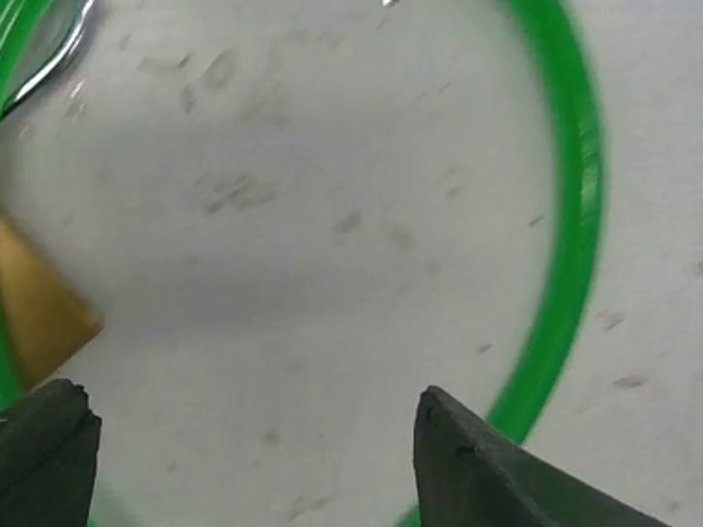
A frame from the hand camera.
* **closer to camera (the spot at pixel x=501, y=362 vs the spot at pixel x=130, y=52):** The spot at pixel x=130, y=52.
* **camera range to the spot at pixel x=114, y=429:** 22.3 cm.
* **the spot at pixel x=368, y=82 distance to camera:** 22.7 cm.
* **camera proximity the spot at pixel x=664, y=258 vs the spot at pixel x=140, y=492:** The spot at pixel x=140, y=492.
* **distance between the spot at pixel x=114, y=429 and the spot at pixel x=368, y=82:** 12.2 cm.
